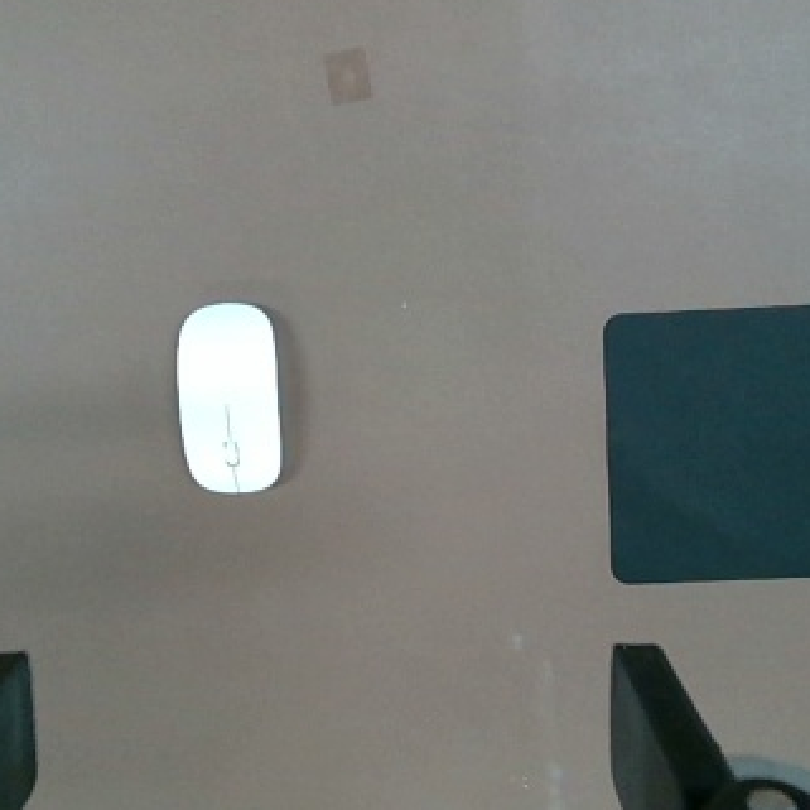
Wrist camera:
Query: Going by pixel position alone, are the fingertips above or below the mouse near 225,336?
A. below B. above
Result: A. below
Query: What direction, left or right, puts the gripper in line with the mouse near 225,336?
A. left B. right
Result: A. left
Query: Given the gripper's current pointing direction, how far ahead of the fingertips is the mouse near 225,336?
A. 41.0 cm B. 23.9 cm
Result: A. 41.0 cm
